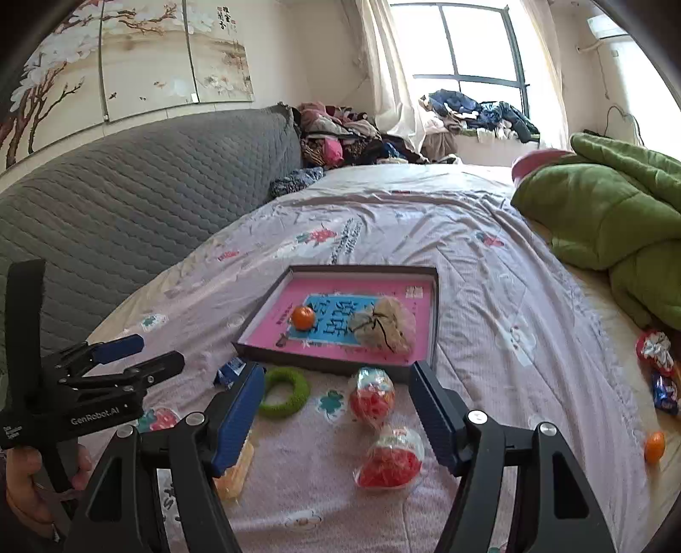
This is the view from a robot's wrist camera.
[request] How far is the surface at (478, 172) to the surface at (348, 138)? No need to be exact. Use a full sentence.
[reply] Between the surface at (478, 172) and the surface at (348, 138), the distance is 42 in.
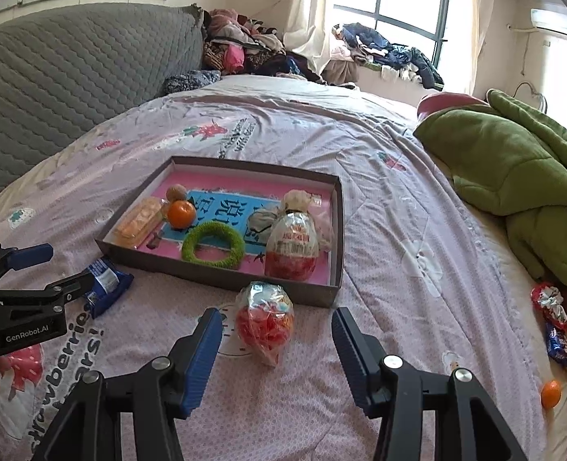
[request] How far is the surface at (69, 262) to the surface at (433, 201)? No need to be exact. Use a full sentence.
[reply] Between the surface at (69, 262) and the surface at (433, 201), the distance is 25 in.
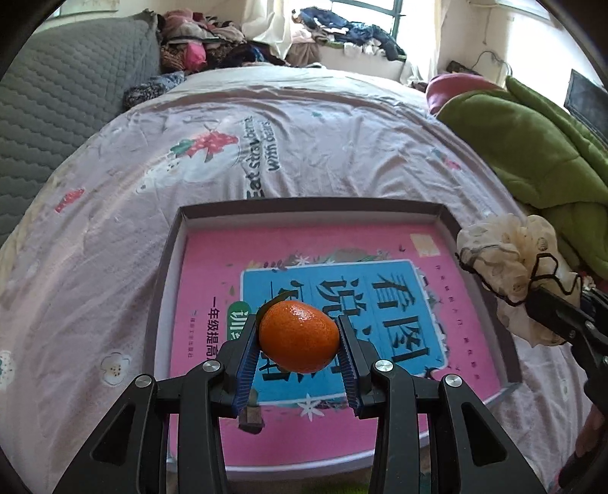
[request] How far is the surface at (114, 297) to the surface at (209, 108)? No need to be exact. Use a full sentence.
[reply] Between the surface at (114, 297) and the surface at (209, 108), the distance is 19 in.
